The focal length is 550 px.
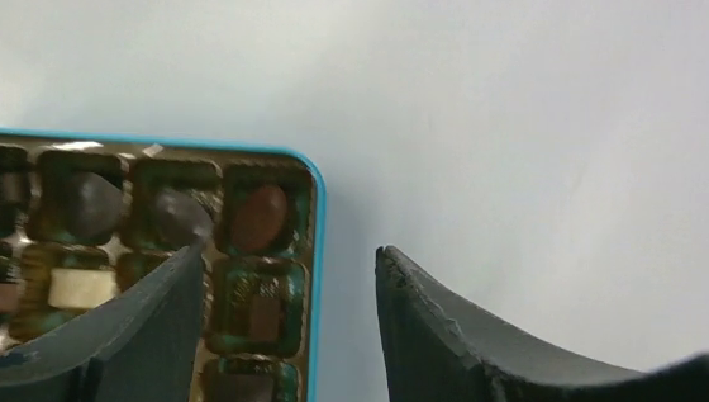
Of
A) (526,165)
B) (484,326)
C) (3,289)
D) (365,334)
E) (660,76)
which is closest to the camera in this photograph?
(484,326)

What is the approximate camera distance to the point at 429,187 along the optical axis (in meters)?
0.30

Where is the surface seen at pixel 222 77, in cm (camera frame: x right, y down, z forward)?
(-7.5, -6.9, 30.0)

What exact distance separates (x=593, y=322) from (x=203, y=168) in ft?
0.71

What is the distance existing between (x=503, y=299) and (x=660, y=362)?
8.7 cm

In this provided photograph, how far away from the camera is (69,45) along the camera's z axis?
292mm

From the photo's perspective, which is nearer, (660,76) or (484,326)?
(484,326)

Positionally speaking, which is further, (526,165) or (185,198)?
(526,165)

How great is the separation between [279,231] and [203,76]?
0.354ft

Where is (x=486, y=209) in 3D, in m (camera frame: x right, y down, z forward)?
(0.071, 0.005, 0.307)

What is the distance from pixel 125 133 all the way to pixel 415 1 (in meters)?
0.18

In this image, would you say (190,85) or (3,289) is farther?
(190,85)

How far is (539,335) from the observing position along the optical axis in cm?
29.9

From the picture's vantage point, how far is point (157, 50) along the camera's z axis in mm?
298

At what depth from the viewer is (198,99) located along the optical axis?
0.30m

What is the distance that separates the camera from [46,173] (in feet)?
0.77

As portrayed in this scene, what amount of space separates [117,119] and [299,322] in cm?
15.0

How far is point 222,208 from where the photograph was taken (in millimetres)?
252

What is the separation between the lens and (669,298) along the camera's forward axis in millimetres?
312

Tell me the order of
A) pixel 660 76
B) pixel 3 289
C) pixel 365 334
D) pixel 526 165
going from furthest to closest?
1. pixel 660 76
2. pixel 526 165
3. pixel 365 334
4. pixel 3 289

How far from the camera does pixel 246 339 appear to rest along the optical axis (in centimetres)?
25.0

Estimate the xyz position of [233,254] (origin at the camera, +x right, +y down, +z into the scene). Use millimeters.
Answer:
(-57, 25, 253)

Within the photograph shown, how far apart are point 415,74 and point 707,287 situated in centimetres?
19.4
